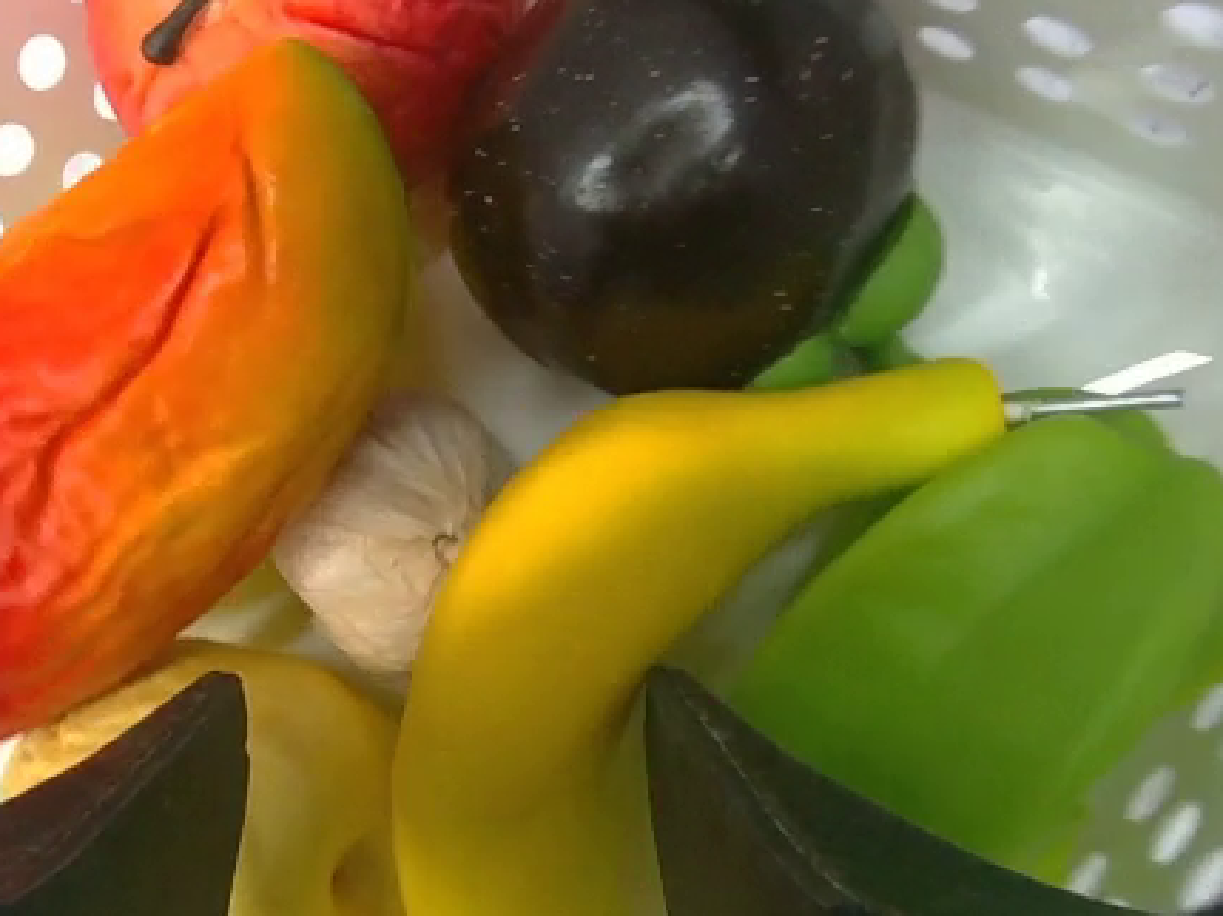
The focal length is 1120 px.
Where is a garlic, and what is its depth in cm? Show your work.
Pixel: (371, 553)
Edge pixels: (327, 634), (447, 399)
Apparent size = √((447 - 327)² + (634 - 399)²) = 264 px
Actual size ≈ 4.0 cm
Distance = focal length · actual size / apparent size = 1120 · 4.0 / 264 = 17.0 cm
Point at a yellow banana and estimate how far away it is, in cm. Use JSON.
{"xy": [615, 539], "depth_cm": 13.6}
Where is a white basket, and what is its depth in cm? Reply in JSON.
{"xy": [1204, 246], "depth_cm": 16.0}
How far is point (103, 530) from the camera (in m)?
0.134
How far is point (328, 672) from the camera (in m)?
0.174
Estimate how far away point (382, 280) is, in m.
0.139
